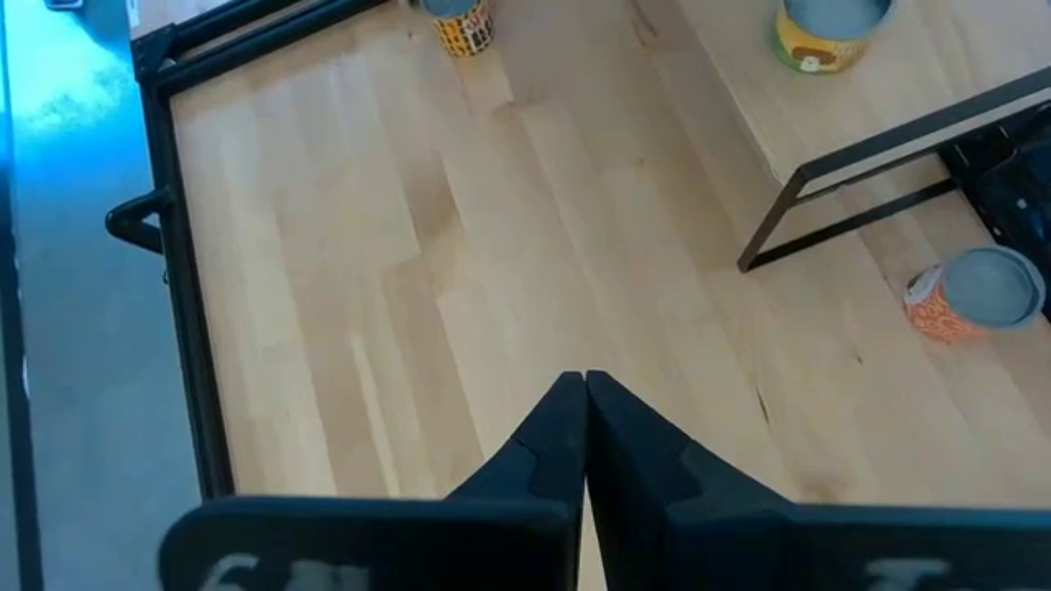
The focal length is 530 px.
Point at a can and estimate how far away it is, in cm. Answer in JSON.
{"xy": [979, 294], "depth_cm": 38.6}
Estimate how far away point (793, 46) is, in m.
0.339
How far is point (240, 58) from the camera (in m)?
0.625
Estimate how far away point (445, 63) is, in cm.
58.1
